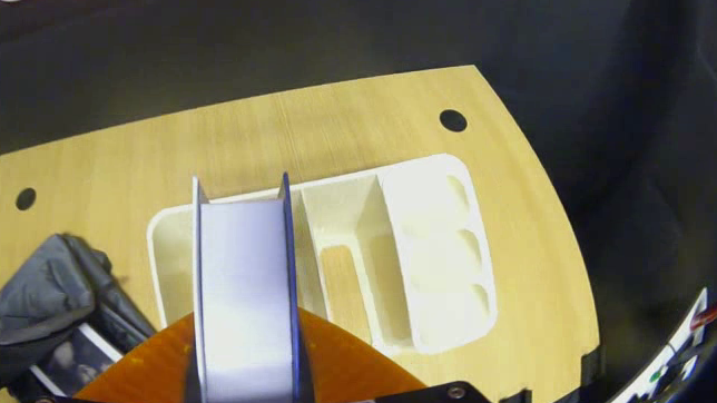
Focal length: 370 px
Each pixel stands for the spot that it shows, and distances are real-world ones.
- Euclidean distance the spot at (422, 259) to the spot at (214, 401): 292 mm.
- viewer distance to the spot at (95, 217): 477 mm.
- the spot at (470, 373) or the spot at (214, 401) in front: The spot at (214, 401).
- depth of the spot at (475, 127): 664 mm.
